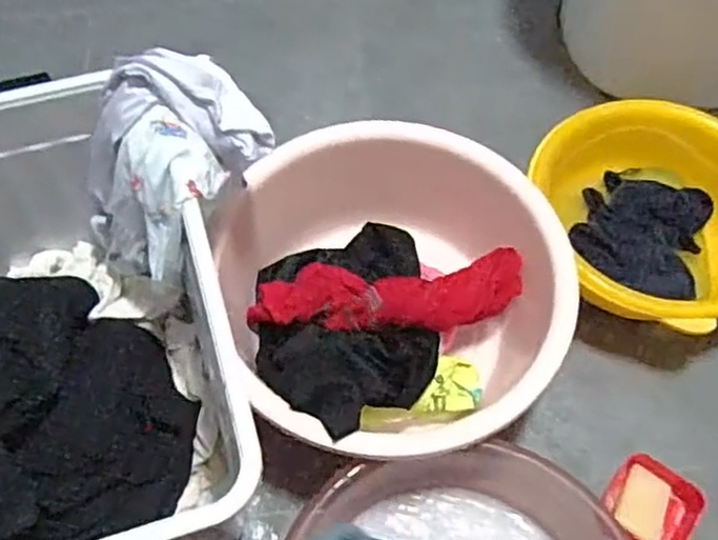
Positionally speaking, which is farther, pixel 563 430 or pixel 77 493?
pixel 563 430

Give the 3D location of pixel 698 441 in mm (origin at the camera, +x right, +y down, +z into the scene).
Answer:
(378, 191, 820)

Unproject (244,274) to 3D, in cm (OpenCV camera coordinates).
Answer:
(-13.6, 0.5, 86.1)

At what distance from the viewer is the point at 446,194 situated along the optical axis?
932 mm

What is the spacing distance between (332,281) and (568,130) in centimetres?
34.9

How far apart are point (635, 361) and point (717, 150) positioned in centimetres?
28.3

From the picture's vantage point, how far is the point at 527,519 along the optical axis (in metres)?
0.741

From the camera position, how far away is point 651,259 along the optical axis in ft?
3.073

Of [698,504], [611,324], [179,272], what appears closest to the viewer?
[179,272]

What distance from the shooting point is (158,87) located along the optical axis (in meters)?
0.652

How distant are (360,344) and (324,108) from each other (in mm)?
519

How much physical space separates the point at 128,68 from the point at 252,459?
0.371 m

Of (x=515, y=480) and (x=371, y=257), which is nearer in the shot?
(x=515, y=480)

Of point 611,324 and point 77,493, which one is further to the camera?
point 611,324

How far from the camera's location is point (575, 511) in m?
0.745

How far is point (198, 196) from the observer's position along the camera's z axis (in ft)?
2.093

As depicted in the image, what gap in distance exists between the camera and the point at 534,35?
1090mm

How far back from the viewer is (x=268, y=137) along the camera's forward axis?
689 millimetres

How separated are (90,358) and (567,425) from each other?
53.5cm

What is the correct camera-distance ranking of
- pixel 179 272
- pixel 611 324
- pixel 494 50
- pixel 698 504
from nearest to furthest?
pixel 179 272
pixel 698 504
pixel 611 324
pixel 494 50

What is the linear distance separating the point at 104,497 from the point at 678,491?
1.947ft

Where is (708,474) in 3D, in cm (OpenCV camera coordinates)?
(38.0, 22.3, 80.0)

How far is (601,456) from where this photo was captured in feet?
2.695
